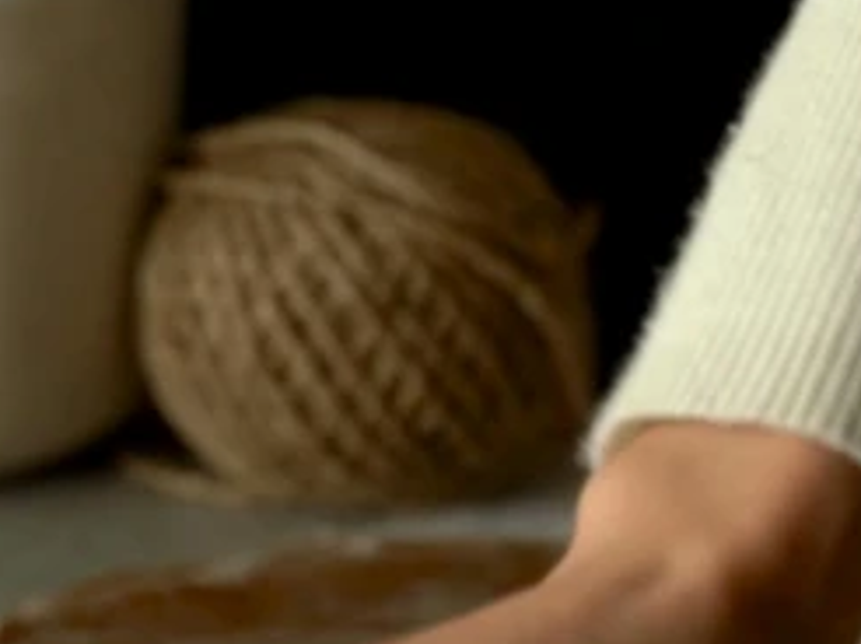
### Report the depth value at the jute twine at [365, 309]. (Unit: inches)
53.4 in

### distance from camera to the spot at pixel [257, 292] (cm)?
135.7 cm

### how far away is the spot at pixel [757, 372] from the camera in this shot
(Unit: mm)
970 mm

